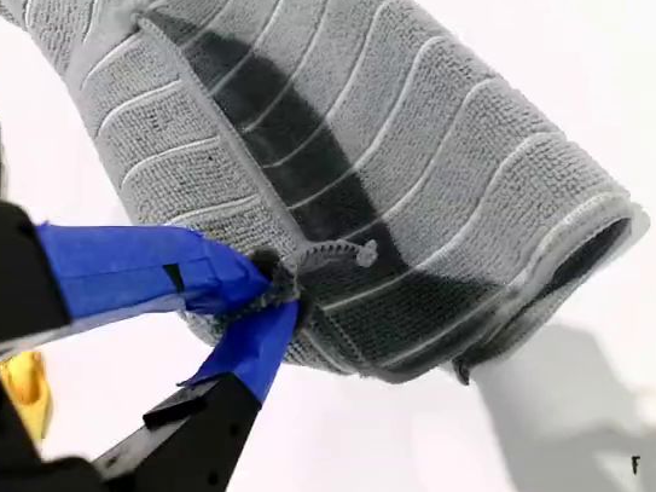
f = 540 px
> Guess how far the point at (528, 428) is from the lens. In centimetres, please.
18.3 centimetres
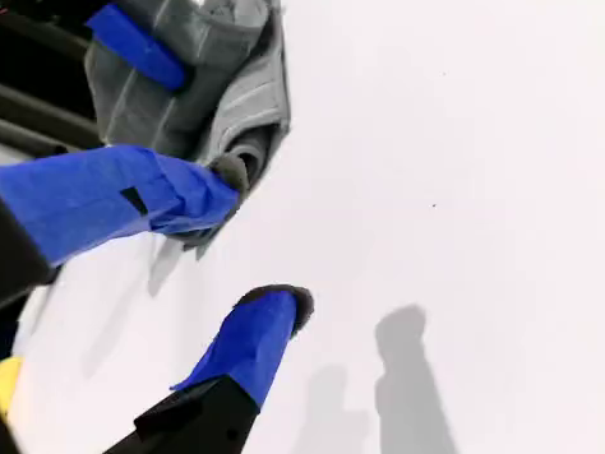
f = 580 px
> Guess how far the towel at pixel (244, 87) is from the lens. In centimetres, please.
33.3 centimetres
